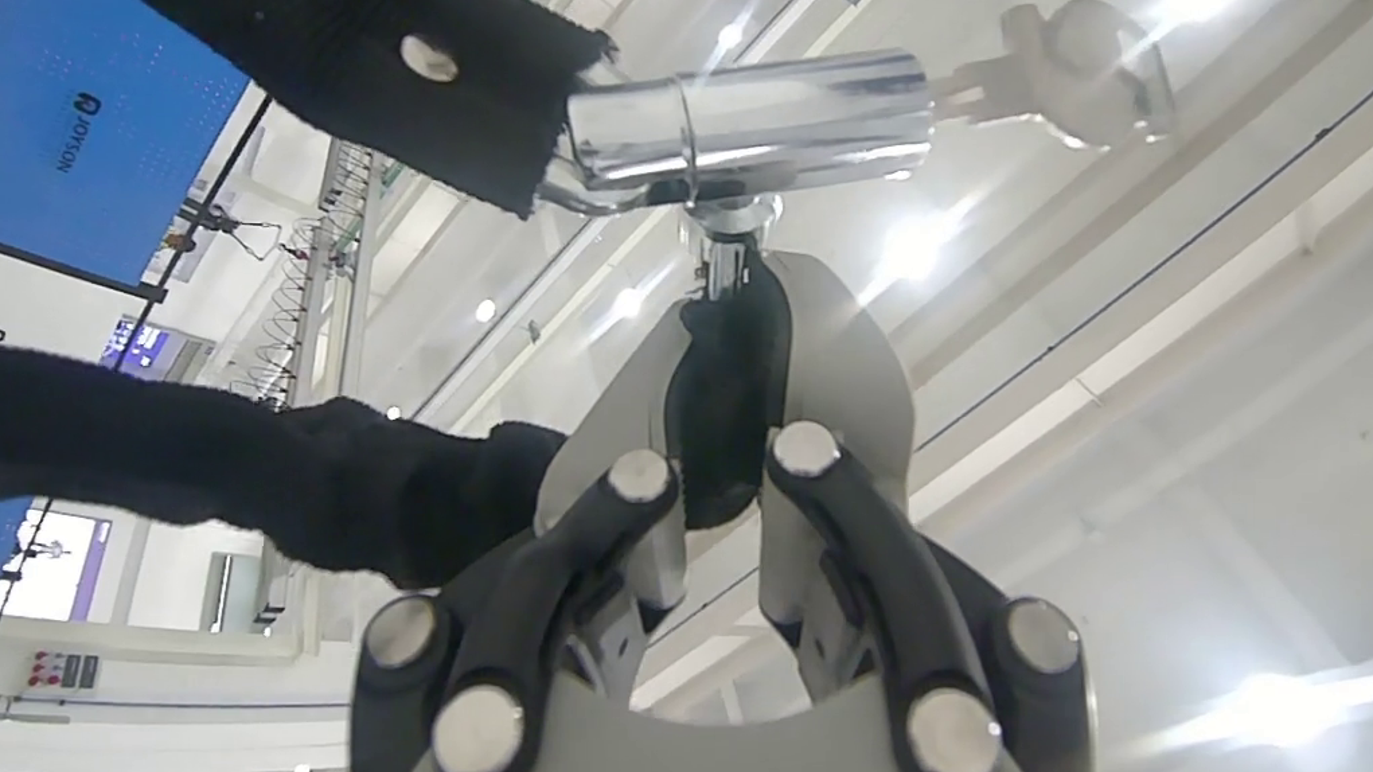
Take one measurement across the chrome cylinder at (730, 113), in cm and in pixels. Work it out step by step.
True span ≈ 2.1 cm
Edge pixels: (725, 67), (740, 197)
Apparent span = √((740 - 725)² + (197 - 67)²) = 131 px
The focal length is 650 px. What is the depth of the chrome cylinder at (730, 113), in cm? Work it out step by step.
Depth = focal length × true span / apparent span = 650 × 2.1 / 131 = 10.4 cm
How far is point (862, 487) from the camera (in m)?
0.083
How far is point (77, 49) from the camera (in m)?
2.302
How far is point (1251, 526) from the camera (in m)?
3.257
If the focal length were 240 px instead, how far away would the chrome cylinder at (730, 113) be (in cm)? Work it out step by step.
Depth = focal length × true span / apparent span = 240 × 2.1 / 131 = 3.8 cm
